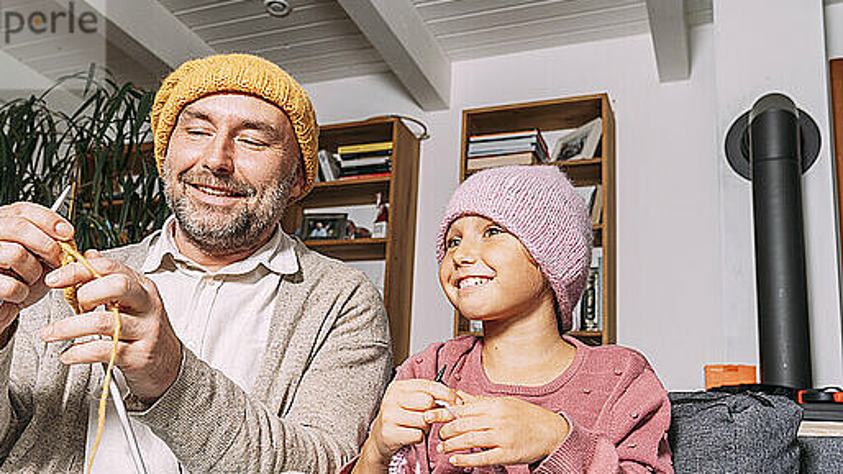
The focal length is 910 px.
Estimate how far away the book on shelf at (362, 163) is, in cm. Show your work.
Endpoints: (340, 163), (390, 160)
Actual span ~ 23.1 cm
Span in pixels = sqrt((390 - 340)**2 + (163 - 160)**2) = 50 px
Depth = focal length * actual span / span in pixels = 910 * 23.1 / 50 = 420.4 cm
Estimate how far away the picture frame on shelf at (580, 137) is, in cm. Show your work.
Endpoints: (551, 158), (602, 134)
Actual span ~ 24.2 cm
Span in pixels = sqrt((602 - 551)**2 + (158 - 134)**2) = 56 px
Depth = focal length * actual span / span in pixels = 910 * 24.2 / 56 = 393.2 cm
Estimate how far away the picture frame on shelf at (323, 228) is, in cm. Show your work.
Endpoints: (302, 226), (350, 226)
Actual span ~ 22.0 cm
Span in pixels = 350 - 302 = 48 px
Depth = focal length * actual span / span in pixels = 910 * 22.0 / 48 = 417.1 cm
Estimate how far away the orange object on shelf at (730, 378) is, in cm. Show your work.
Endpoints: (703, 377), (757, 372)
Actual span ~ 13.3 cm
Span in pixels = sqrt((757 - 703)**2 + (377 - 372)**2) = 54 px
Depth = focal length * actual span / span in pixels = 910 * 13.3 / 54 = 224.1 cm
